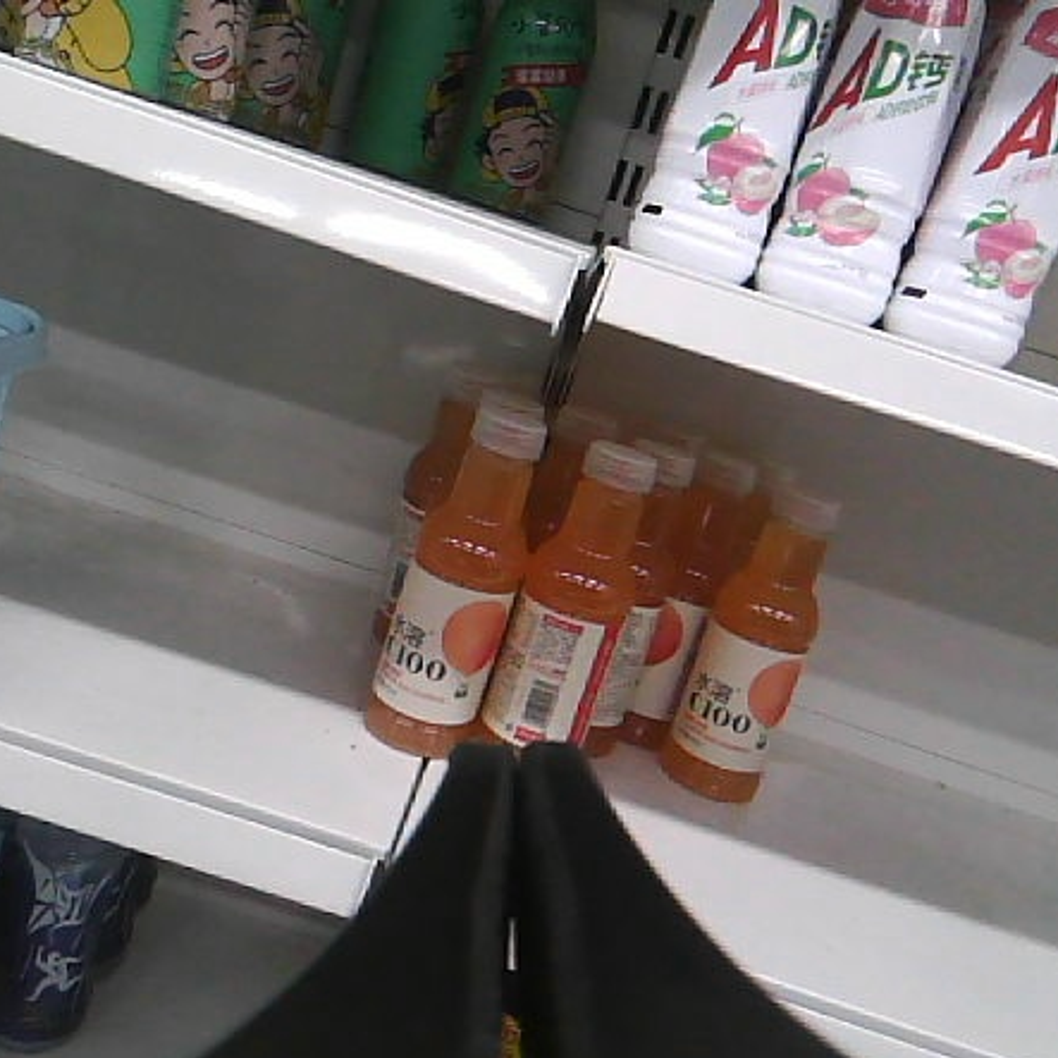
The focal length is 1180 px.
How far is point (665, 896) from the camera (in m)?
0.086
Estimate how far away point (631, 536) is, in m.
0.647
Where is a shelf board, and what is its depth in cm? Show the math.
Location: (507, 263)
Endpoints: (157, 187), (183, 112)
Size in the image = √((183 - 157)² + (187 - 112)²) = 79 px
True size ≈ 3.1 cm
Distance from the camera = focal length · true size / size in the image = 1180 · 3.1 / 79 = 46.3 cm
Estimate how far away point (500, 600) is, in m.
0.640
